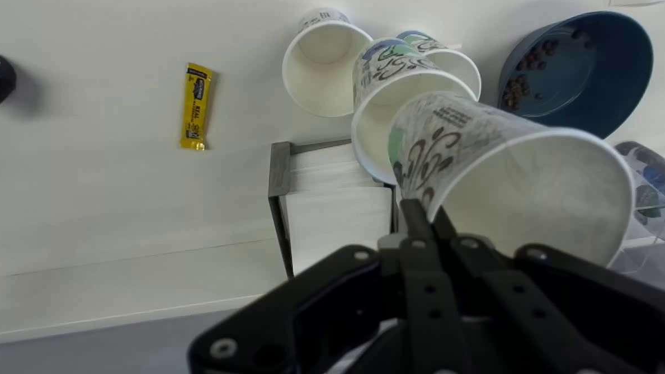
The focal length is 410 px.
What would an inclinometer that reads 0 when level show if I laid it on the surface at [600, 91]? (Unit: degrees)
72
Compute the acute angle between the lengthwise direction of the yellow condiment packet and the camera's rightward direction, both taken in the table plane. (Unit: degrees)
76
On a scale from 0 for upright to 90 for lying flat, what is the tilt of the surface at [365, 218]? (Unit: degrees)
85
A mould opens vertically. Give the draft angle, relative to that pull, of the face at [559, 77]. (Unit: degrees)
90
